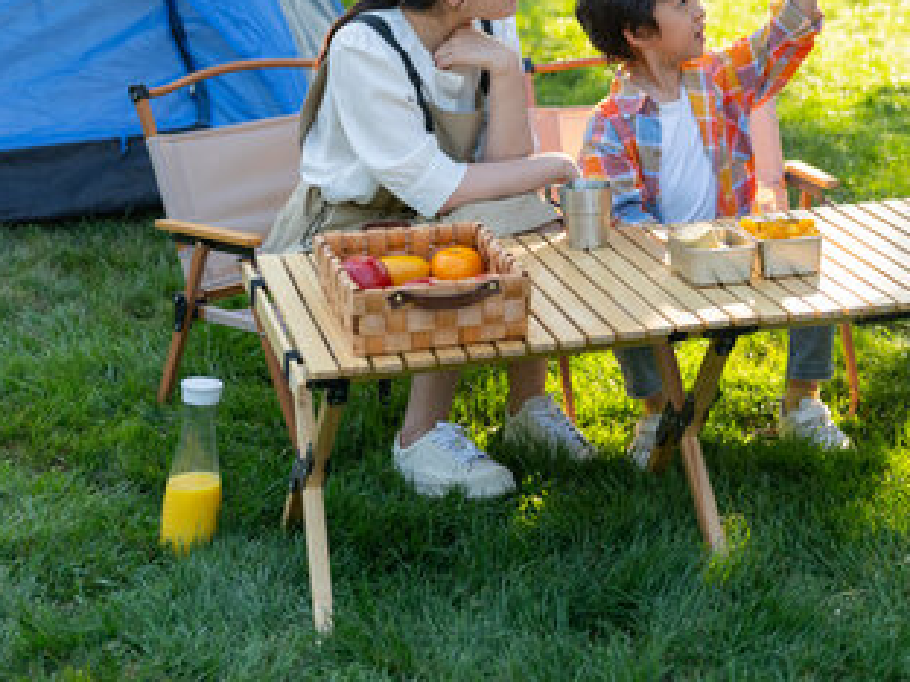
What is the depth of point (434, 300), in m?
2.688
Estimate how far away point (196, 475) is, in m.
3.161
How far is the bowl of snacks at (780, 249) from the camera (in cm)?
305.3
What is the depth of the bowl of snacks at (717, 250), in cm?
302.3
